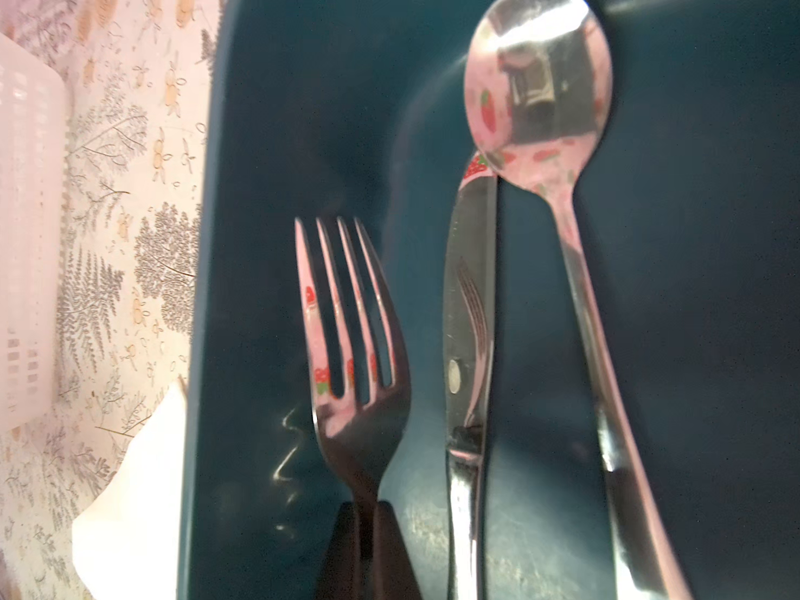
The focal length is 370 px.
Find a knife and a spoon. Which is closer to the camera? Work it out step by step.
Knife: at (468, 308), depth: about 11.7 cm
Spoon: at (537, 82), depth: about 9.3 cm
Depths: 9.3 < 11.7
Answer: spoon
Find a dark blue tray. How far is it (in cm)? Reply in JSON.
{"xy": [736, 202], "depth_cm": 8.1}
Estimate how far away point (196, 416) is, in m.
0.091
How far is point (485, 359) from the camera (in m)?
0.112
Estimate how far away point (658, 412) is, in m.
0.090
